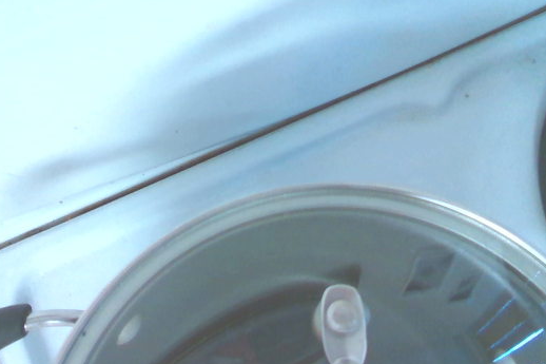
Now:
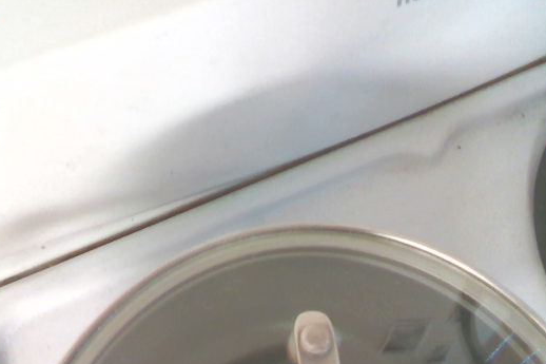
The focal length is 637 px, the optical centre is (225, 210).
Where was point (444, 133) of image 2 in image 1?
[451, 82]
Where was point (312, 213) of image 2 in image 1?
[317, 165]
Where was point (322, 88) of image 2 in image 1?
[322, 43]
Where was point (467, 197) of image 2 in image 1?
[472, 146]
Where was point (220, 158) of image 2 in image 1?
[225, 115]
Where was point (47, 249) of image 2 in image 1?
[65, 204]
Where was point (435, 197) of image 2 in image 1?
[440, 147]
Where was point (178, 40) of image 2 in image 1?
[174, 5]
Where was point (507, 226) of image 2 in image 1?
[511, 174]
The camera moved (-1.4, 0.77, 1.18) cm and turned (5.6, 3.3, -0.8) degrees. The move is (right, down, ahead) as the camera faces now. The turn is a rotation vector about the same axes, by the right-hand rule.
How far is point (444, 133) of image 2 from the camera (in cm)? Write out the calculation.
Match in image 1: (451, 82)
Lens distortion: small
With the camera's turn undone = (451, 82) rotated by (-5.6, -3.3, 0.8) degrees = (409, 150)
Parallax in x = 409 - 444 = -35 px
Pixels from centre = 409 - 225 = 184 px
Depth = (focal length * move right - pixels from centre * move ahead) / parallax = (637 * (-1.4) - 184 * 1.18) / (-35) = (-891.8 - 217.12) / (-35) = -1108.92 / (-35) = 31.7 cm
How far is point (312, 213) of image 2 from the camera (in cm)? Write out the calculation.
Match in image 1: (317, 165)
Lens distortion: small
With the camera's turn undone = (317, 165) rotated by (-5.6, -3.3, 0.8) degrees = (280, 228)
Parallax in x = 280 - 312 = -32 px
Pixels from centre = 280 - 225 = 55 px
Depth = (focal length * move right - pixels from centre * move ahead) / parallax = (637 * (-1.4) - 55 * 1.18) / (-32) = (-891.8 - 64.9) / (-32) = -956.7 / (-32) = 29.9 cm
